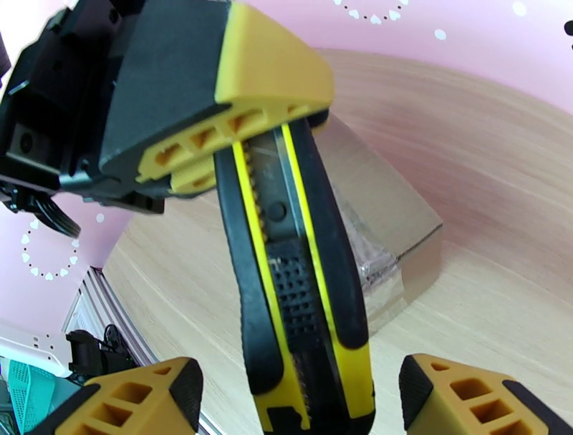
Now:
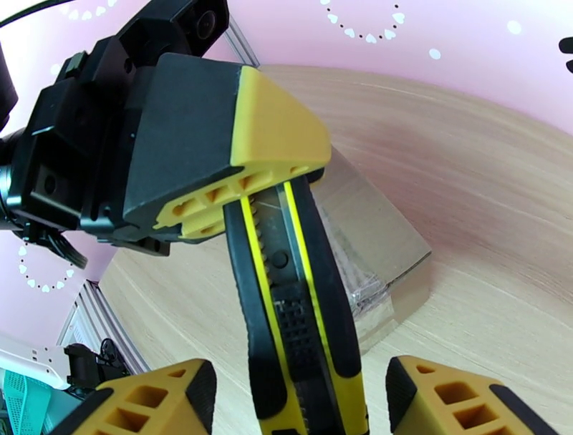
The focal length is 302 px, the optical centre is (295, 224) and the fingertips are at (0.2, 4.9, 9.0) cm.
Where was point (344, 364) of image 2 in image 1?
[348, 334]
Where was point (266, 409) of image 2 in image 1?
[260, 383]
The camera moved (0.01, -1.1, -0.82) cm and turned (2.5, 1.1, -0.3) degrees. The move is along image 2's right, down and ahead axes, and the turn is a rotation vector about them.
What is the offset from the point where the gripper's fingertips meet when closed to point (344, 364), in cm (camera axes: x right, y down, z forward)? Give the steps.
In image 1: (348, 334)
Lens distortion: too large to triangulate
Depth by eye ≈ 8.6 cm
Right of the camera ≈ 1.5 cm
Down from the camera ≈ 4.4 cm
Offset = (right, down, depth) − fingertips = (1.5, 4.4, 8.6) − (0.2, 4.9, 9.0) = (1.3, -0.5, -0.4) cm
Between the fingers? yes
